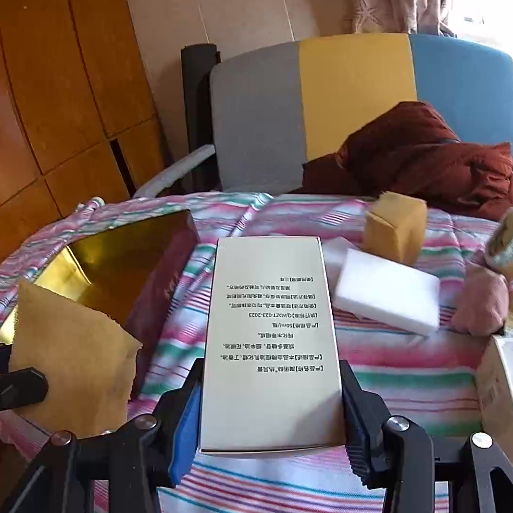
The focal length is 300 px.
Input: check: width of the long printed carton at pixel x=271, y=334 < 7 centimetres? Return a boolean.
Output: True
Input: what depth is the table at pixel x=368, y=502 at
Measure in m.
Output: Somewhere near 0.148 metres.
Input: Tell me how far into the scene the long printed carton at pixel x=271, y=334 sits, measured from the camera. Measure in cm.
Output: Close to 10.7 centimetres.
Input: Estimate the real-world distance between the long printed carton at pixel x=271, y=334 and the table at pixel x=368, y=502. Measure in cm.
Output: Looks like 14.3 centimetres.
